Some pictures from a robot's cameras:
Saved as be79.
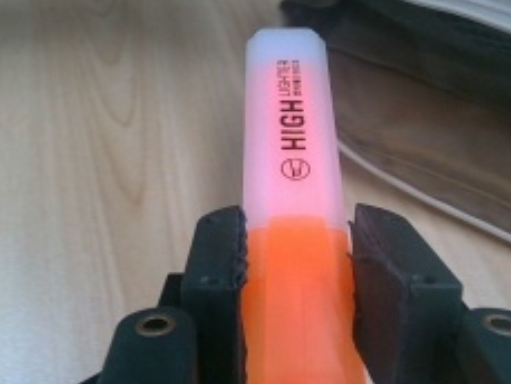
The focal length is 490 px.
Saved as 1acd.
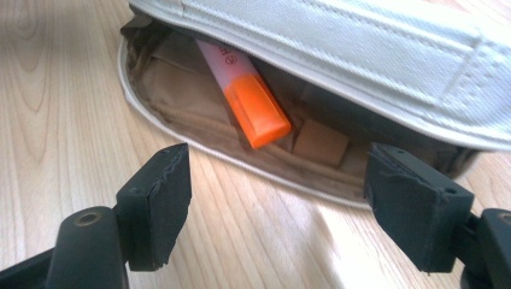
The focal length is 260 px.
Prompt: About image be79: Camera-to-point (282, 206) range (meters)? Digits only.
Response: 0.094

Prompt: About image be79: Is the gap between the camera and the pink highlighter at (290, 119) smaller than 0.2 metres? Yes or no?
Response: Yes

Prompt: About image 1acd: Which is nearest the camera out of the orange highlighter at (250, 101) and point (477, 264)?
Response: point (477, 264)

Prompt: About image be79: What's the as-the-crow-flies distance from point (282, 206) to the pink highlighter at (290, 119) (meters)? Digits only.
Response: 0.026

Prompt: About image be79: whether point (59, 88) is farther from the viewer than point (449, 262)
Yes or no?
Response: Yes

